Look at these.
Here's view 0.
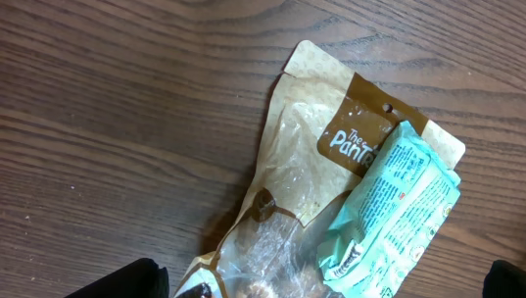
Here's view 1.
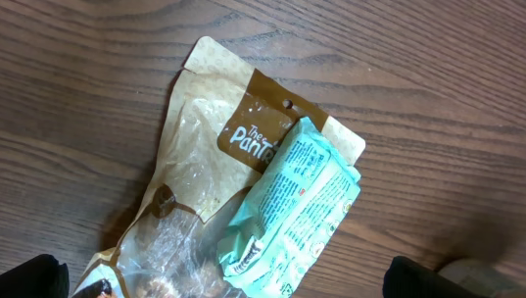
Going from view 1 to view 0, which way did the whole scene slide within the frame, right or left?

Right.

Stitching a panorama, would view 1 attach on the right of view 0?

Yes.

